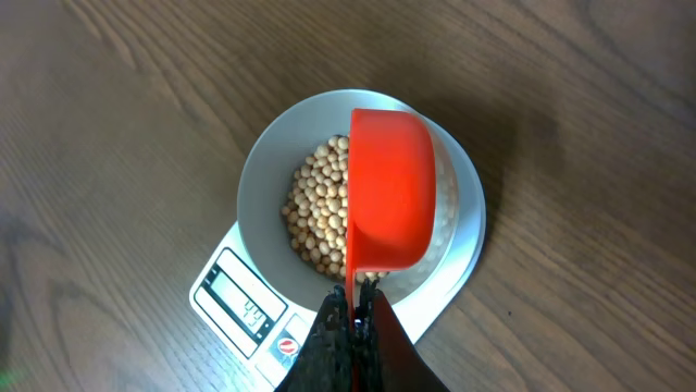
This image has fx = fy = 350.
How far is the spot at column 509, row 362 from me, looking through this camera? 229 mm
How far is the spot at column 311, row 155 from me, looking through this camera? 232 mm
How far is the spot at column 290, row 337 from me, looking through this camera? 249 mm
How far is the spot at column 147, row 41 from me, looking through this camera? 341 mm
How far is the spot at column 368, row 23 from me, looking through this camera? 282 mm
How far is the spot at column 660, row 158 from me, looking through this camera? 220 mm
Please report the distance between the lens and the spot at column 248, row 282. 261 mm
